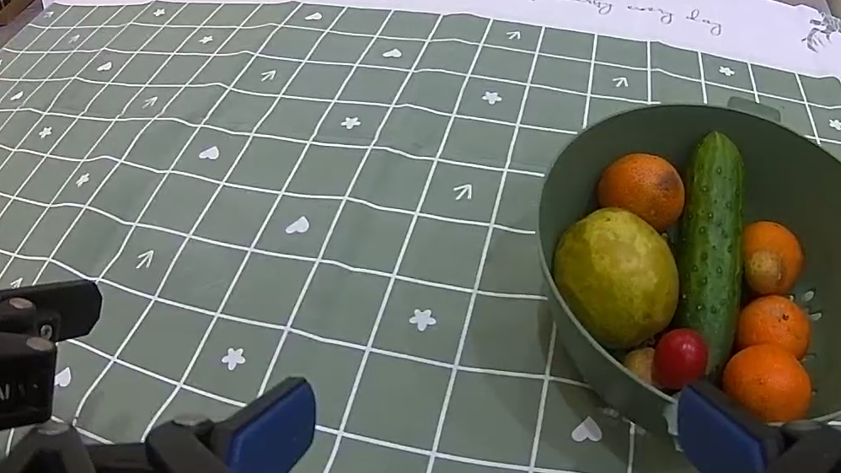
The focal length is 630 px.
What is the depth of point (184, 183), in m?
0.403
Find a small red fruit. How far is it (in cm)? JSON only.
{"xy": [681, 356], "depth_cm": 27.7}
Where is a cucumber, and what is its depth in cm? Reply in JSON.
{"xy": [712, 246], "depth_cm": 31.6}
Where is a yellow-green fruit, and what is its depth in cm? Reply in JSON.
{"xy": [617, 277], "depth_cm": 28.9}
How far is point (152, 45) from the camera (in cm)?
52.4
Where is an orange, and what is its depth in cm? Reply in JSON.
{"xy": [642, 191], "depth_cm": 32.1}
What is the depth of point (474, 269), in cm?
36.5
